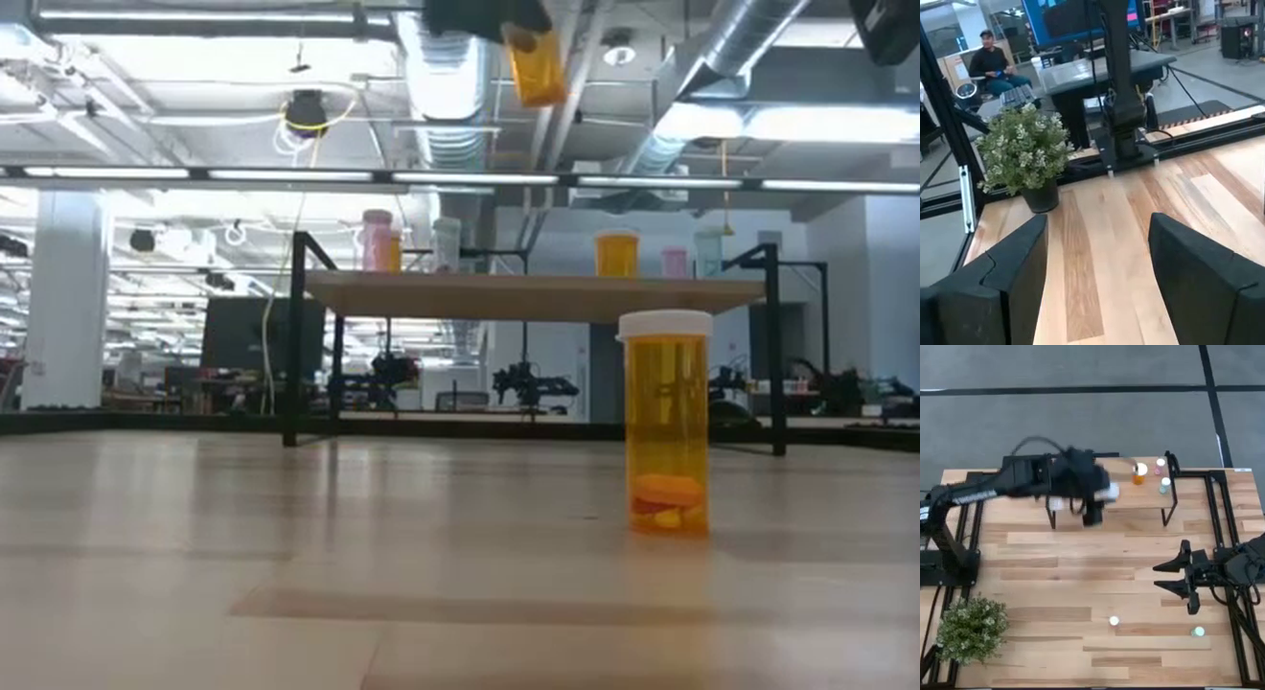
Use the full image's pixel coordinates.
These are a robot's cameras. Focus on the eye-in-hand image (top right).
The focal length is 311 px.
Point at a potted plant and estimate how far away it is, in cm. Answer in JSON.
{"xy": [1023, 154], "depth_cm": 53.6}
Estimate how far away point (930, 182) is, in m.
3.25
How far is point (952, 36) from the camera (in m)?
4.04
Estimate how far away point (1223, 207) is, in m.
0.52
